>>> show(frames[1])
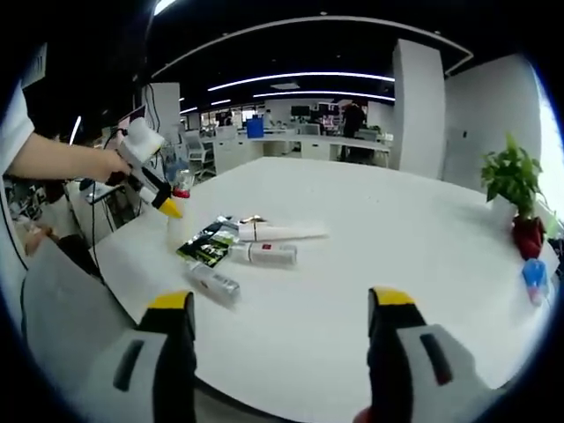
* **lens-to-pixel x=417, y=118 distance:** 177.0 centimetres
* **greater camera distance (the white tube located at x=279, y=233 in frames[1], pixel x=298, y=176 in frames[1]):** pixel x=298, y=176 in frames[1]
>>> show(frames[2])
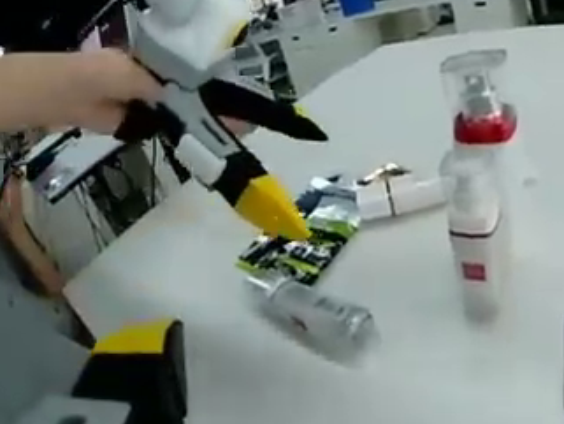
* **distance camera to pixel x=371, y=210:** 35.4 centimetres
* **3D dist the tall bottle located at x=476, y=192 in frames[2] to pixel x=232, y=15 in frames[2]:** 18.4 centimetres
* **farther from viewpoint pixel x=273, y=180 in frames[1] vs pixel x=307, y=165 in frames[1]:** pixel x=307, y=165 in frames[1]
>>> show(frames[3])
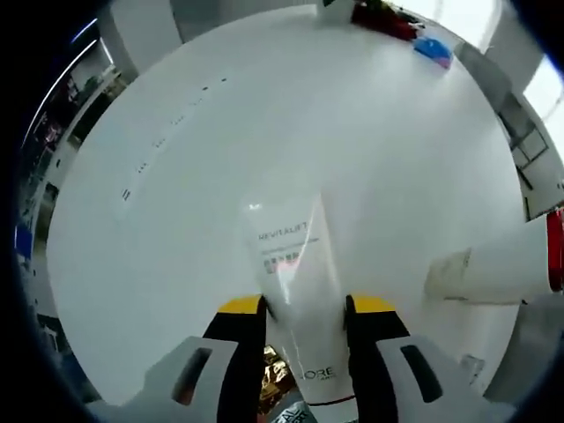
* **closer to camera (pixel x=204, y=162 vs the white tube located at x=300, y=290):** the white tube located at x=300, y=290
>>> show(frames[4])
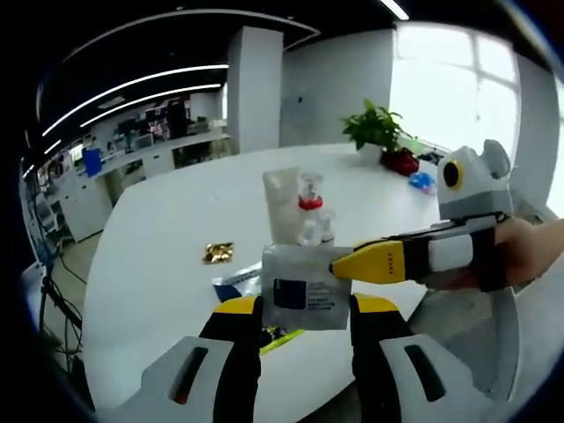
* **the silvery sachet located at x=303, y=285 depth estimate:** 12.5 centimetres
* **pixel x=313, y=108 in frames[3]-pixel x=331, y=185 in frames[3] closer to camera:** pixel x=331, y=185 in frames[3]
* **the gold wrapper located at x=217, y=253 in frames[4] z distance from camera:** 36.3 centimetres
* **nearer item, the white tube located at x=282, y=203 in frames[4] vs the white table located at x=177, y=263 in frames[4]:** the white tube
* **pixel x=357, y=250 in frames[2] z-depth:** 34.3 centimetres
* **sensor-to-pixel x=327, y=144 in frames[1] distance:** 222.8 centimetres
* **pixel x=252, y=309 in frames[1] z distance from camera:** 23.5 centimetres
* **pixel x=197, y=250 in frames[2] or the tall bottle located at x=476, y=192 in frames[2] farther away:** pixel x=197, y=250 in frames[2]
